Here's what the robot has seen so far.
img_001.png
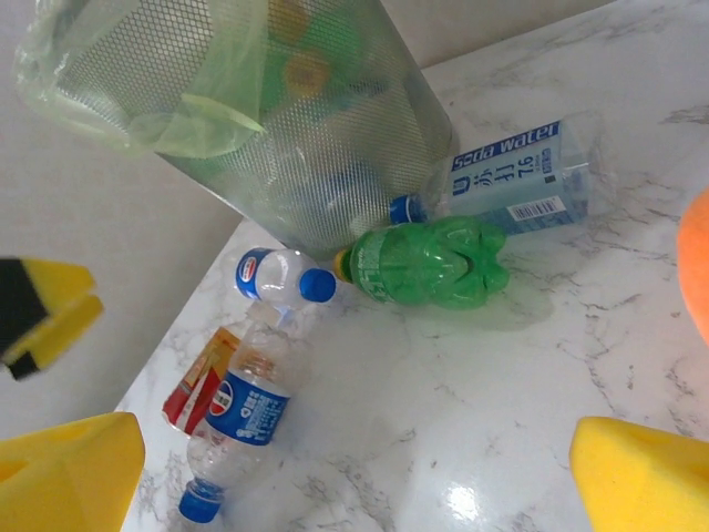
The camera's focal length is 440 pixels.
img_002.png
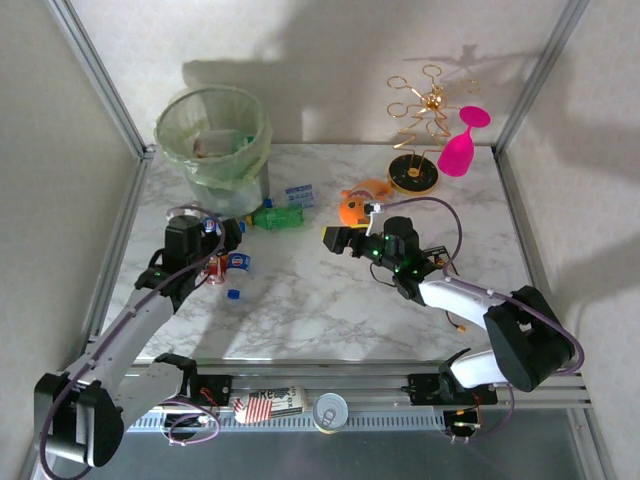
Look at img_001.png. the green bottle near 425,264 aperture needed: 5.4 centimetres.
